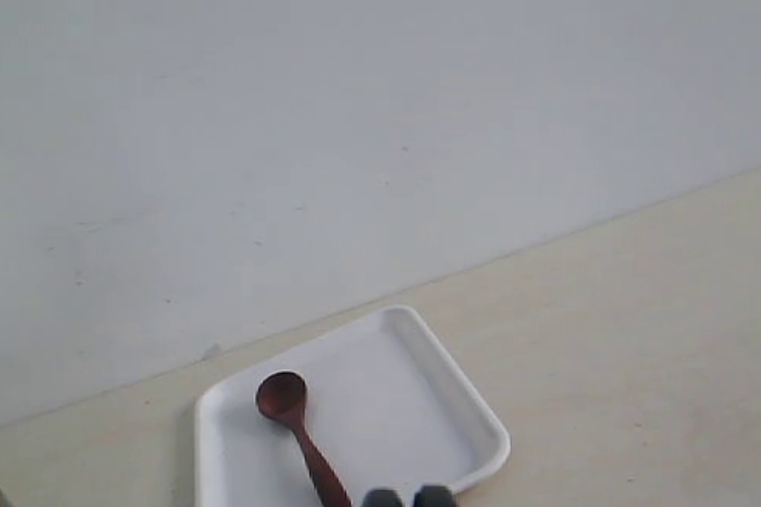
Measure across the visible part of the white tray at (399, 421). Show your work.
Physical size ≈ 19.5 cm
Edges: (197, 505), (465, 376)
Apparent size = √((465 - 197)² + (505 - 376)²) = 297 px
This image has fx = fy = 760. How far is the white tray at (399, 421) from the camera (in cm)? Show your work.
Distance = focal length × physical size / apparent size = 760 × 19.5 / 297 = 49.9 cm
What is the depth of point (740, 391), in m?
0.430
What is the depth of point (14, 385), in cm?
71.7
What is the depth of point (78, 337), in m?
0.696
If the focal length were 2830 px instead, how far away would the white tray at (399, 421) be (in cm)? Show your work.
Distance = focal length × physical size / apparent size = 2830 × 19.5 / 297 = 185.8 cm
